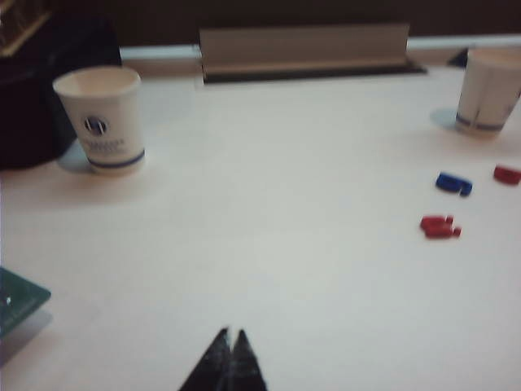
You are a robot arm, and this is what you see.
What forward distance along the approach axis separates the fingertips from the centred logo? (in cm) about 25.3 centimetres
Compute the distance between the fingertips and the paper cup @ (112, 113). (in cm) about 28.6 centimetres
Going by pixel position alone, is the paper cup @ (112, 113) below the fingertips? no
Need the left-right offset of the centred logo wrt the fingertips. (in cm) left 14.5 centimetres
